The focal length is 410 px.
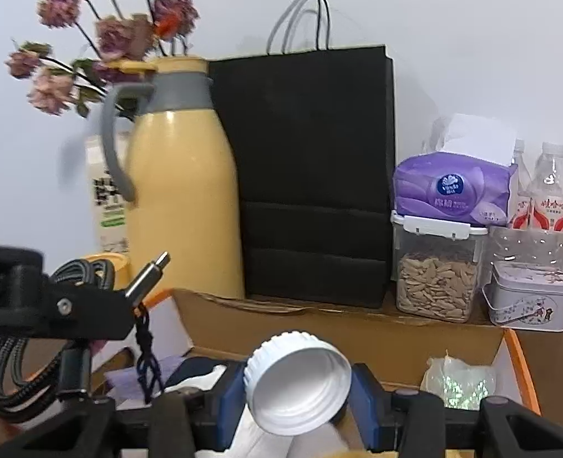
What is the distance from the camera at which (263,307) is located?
0.373 meters

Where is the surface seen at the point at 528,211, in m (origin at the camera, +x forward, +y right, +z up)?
(0.482, 0.329, 0.032)

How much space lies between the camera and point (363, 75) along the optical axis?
456 mm

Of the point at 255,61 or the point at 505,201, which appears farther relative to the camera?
the point at 255,61

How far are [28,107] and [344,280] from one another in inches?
33.19

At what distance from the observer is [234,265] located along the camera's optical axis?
486 millimetres

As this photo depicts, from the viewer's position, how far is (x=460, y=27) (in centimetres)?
49.6

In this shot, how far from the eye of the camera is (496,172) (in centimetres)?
39.9

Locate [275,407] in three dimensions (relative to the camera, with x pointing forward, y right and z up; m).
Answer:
(0.134, -0.002, -0.062)

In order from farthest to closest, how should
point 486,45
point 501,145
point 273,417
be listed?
point 486,45 → point 501,145 → point 273,417

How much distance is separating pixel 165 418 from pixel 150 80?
420mm

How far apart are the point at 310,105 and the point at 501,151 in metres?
0.240

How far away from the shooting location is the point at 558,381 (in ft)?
1.055

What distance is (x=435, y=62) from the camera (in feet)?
1.712

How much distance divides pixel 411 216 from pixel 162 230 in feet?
0.907

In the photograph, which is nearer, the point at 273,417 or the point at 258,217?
the point at 273,417

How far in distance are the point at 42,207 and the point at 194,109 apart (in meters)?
0.652

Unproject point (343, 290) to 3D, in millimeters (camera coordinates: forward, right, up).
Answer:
(525, 80, -79)

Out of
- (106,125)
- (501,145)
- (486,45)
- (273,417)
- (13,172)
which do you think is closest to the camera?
(273,417)

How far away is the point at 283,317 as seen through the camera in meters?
0.369

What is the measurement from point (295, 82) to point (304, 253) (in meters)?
0.221

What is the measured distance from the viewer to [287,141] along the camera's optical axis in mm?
523

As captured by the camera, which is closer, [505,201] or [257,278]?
[505,201]
